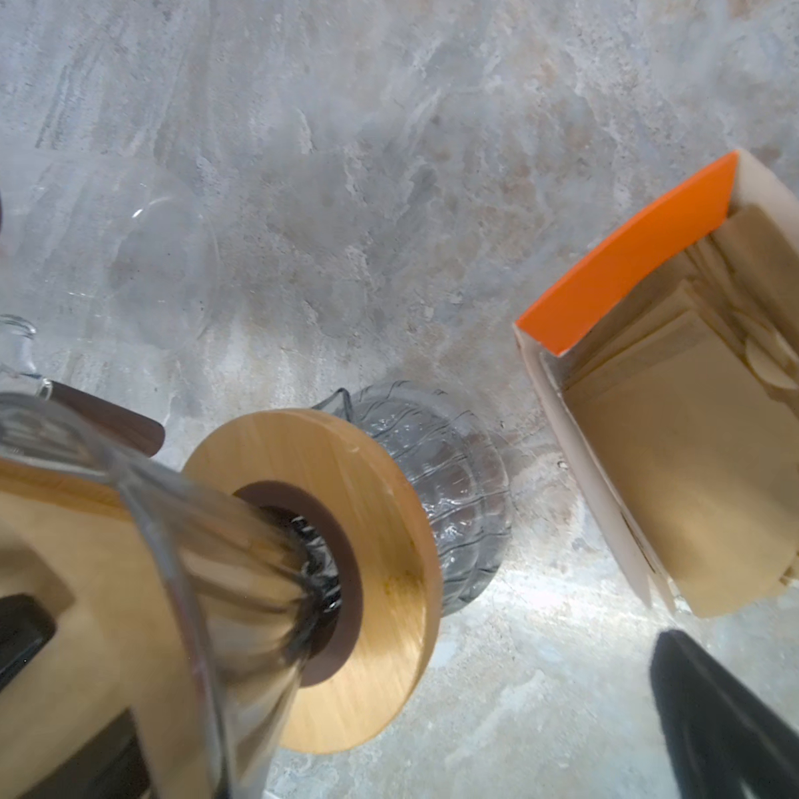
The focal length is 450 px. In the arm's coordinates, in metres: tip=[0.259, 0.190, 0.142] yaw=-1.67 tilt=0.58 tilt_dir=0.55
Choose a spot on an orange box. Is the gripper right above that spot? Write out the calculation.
Orange box: at (732, 184)
Where the gripper would land: (543, 504)
Error right in the picture ≈ 0.056 m
Error up in the picture ≈ 0.091 m
Picture right, in the arm's axes = (cos(yaw), sin(yaw)) = (cos(-1.67), sin(-1.67)) = (-0.099, -0.995)
Picture up, in the arm's axes = (-sin(yaw), cos(yaw)) = (0.995, -0.099)
Move = error right × picture right + error up × picture up = 0.056 × (-0.099, -0.995) + 0.091 × (0.995, -0.099) = (0.085, -0.065) m
Target = tip + move = (0.259, 0.190) + (0.085, -0.065) = (0.344, 0.125) m
Length of the move = √(0.085² + (-0.065)²) = 0.107 m
Lined up (within 0.02 m)? 0.107 ≥ 0.02, so no
